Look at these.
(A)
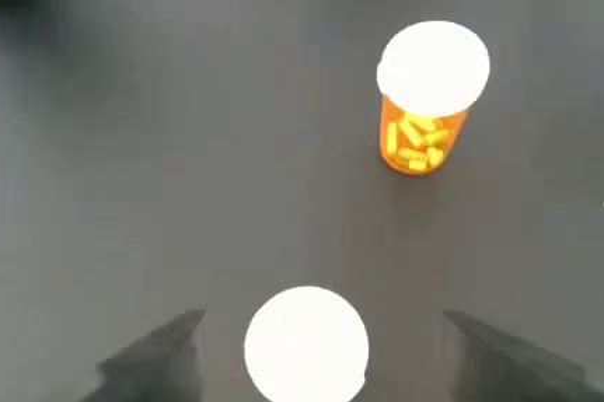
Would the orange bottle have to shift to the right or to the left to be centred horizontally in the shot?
Left
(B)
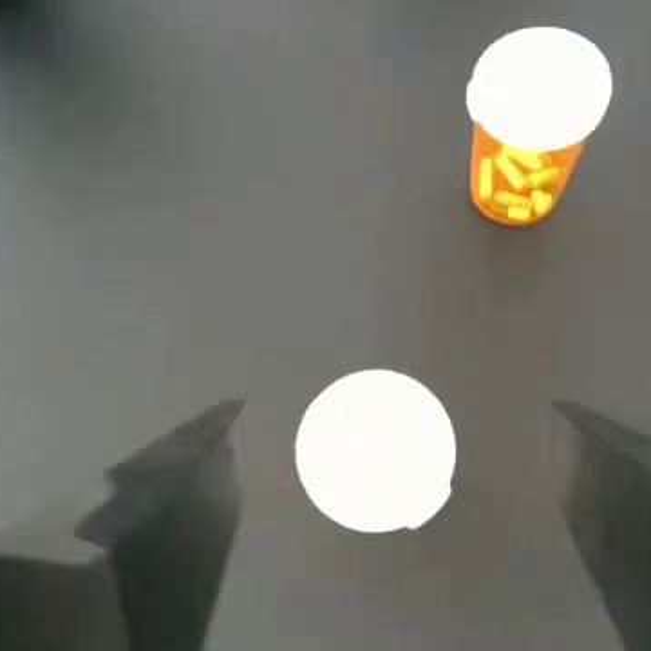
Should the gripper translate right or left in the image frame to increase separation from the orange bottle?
Left
